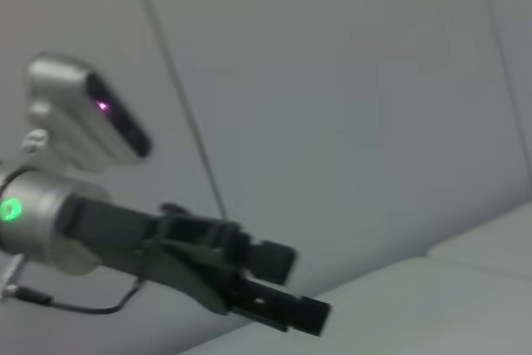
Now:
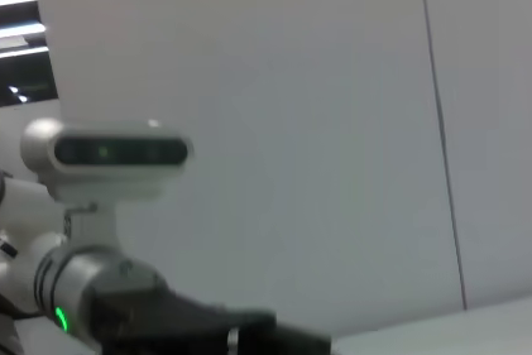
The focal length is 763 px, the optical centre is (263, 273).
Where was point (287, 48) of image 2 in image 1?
[14, 81]
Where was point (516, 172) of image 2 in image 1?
[284, 173]
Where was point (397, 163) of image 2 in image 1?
[161, 184]
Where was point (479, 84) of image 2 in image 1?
[231, 89]
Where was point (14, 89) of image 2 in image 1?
out of view
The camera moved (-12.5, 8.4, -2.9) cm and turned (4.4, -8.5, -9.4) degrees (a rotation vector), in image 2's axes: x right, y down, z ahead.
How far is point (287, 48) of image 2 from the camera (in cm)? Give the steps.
In image 1: (14, 81)
Lens distortion: small
Corrected for the turn = (14, 81) rotated by (-4.4, 8.5, 9.4) degrees = (165, 120)
Disparity in x = 165 - 287 = -122 px
Pixels from centre = 165 - 263 = -98 px
Depth = (focal length * move right - pixels from centre * move ahead) / disparity = (763 * (-12.5) - (-98) * (-2.9)) / (-122) = (-9537.5 - 284.2) / (-122) = -9821.7 / (-122) = 80.5 cm
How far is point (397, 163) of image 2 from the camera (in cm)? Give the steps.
In image 1: (161, 184)
Lens distortion: small
Corrected for the turn = (161, 184) rotated by (-4.4, 8.5, 9.4) degrees = (286, 237)
Disparity in x = 286 - 397 = -111 px
Pixels from centre = 286 - 263 = 23 px
Depth = (focal length * move right - pixels from centre * move ahead) / disparity = (763 * (-12.5) - 23 * (-2.9)) / (-111) = (-9537.5 - (-66.7)) / (-111) = -9470.8 / (-111) = 85.3 cm
